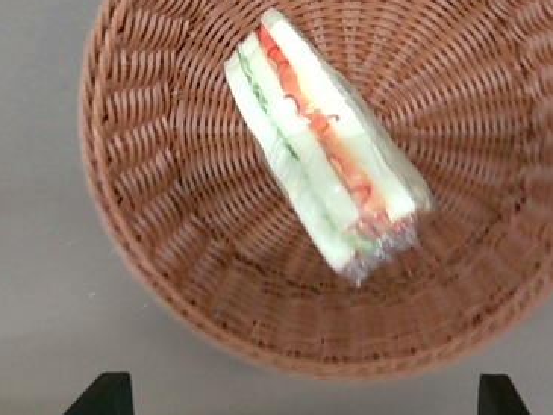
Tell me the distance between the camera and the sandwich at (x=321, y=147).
Approximately 27.0 centimetres.
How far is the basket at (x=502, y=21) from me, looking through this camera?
Maybe 32.6 centimetres.
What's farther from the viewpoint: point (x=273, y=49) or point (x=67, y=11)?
Point (x=67, y=11) is deeper.
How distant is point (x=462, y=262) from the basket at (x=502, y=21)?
My estimate is 14.9 centimetres.
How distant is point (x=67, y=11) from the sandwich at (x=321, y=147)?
Looks like 20.0 centimetres.
